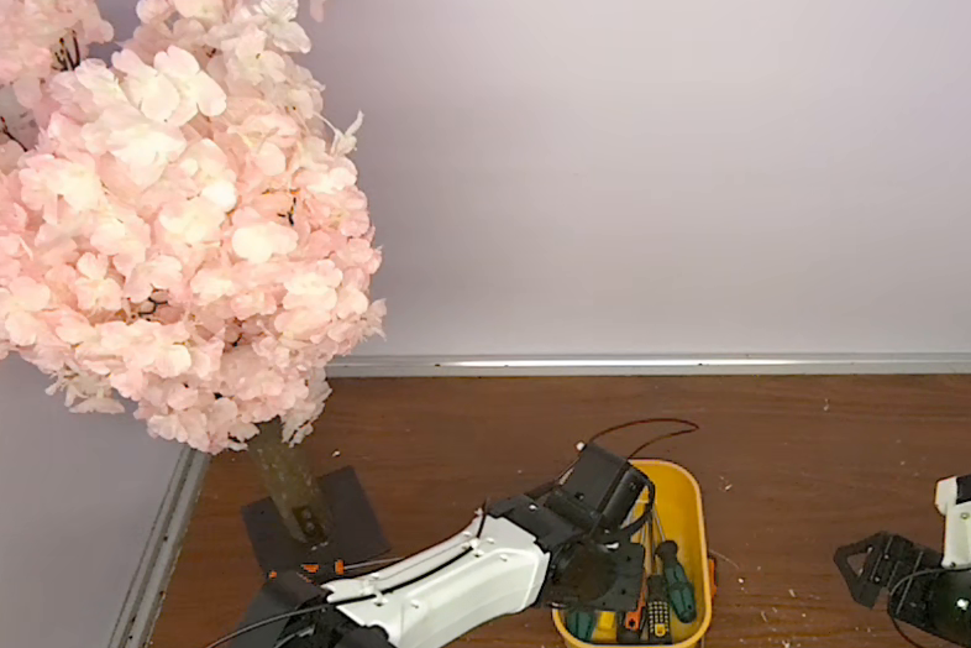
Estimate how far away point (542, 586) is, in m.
0.669
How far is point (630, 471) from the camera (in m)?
0.761
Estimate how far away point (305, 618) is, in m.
0.538
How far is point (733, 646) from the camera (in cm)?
96.7
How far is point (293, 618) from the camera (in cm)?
50.9
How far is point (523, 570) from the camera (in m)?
0.636
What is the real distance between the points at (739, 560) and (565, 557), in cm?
40.7
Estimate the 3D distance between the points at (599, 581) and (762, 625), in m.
0.270
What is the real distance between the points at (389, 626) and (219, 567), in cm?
60.5
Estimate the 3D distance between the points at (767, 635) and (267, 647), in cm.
60.6
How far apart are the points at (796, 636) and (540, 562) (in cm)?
43.2
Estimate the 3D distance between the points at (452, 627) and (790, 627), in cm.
51.2
